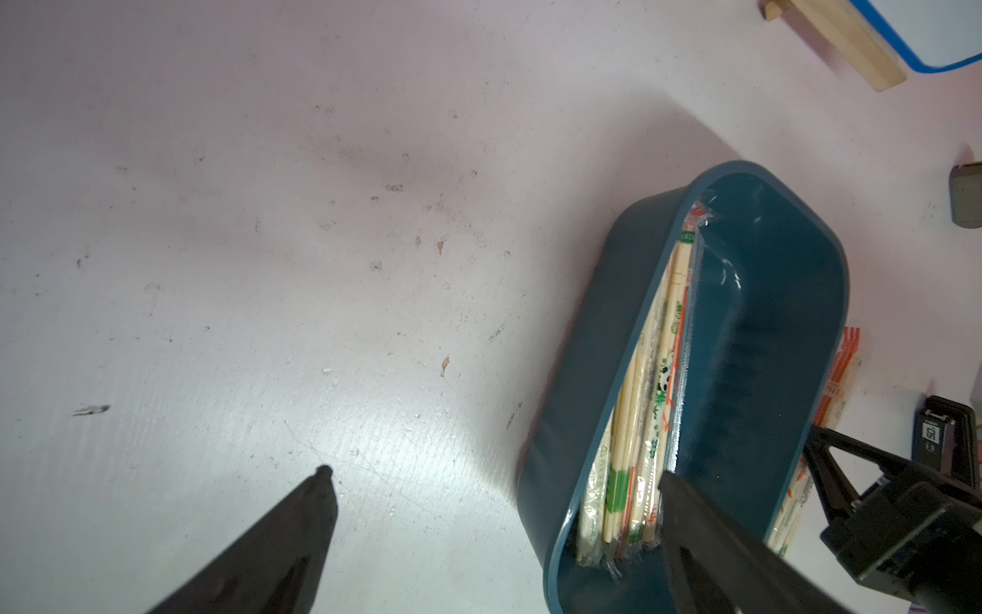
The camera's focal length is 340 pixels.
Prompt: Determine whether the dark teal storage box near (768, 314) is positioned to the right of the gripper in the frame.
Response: Yes.

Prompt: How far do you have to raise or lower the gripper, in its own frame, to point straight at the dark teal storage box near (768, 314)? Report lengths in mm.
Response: Move 34 millimeters down.

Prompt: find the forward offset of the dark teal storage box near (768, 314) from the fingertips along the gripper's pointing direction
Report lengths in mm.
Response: About 161 millimeters along the axis.

